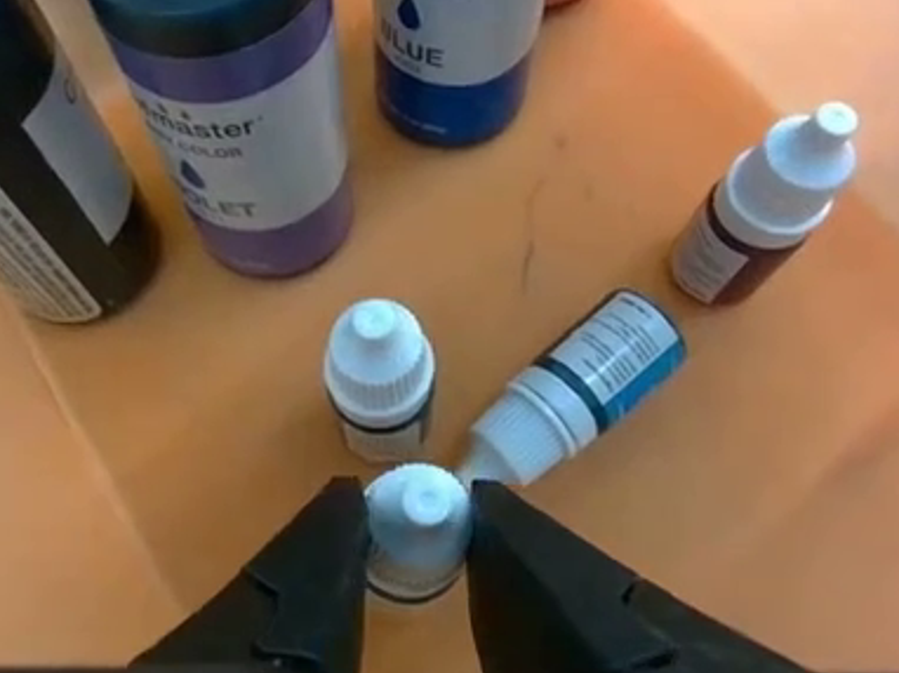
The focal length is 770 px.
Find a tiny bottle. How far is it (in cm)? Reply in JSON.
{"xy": [382, 358], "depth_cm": 11.1}
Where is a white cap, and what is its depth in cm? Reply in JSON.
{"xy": [417, 497], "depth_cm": 10.0}
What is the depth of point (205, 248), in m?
0.16
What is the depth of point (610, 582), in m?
0.07
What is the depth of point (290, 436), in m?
0.15
